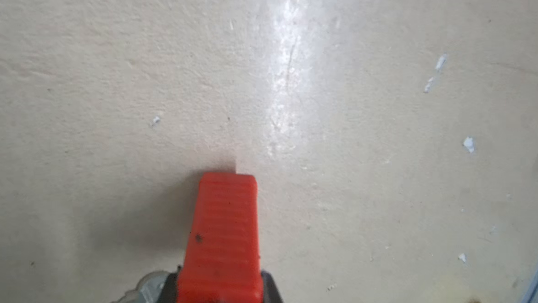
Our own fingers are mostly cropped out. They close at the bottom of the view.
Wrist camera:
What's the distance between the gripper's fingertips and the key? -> 5.1 cm
